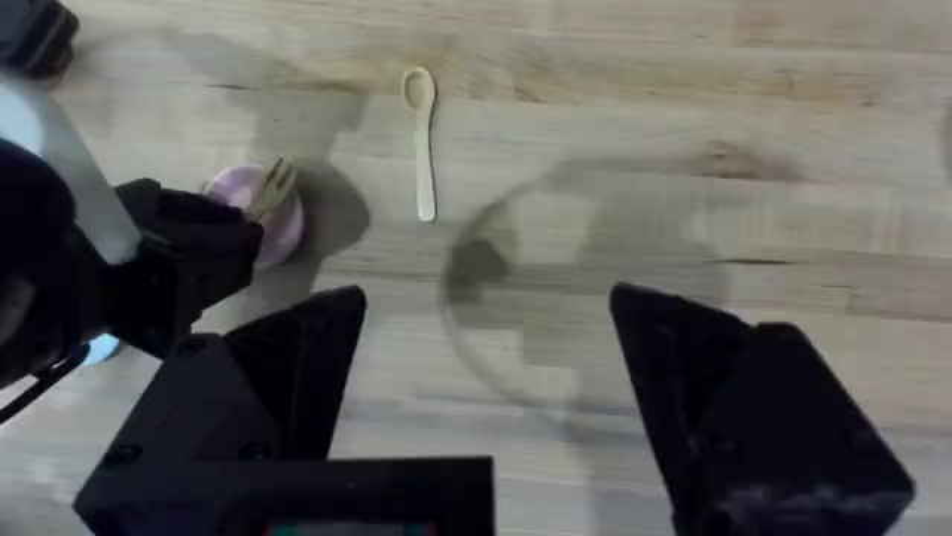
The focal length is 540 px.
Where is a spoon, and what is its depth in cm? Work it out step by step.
Position in the image: (423, 140)
Edges: (418, 66), (418, 218)
Apparent size = 218 - 66 = 152 px
True size ≈ 10.9 cm
Distance from the camera = focal length * true size / apparent size = 540 * 10.9 / 152 = 38.7 cm
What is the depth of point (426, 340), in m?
0.411
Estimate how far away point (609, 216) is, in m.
0.394
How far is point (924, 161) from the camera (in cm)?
37.6
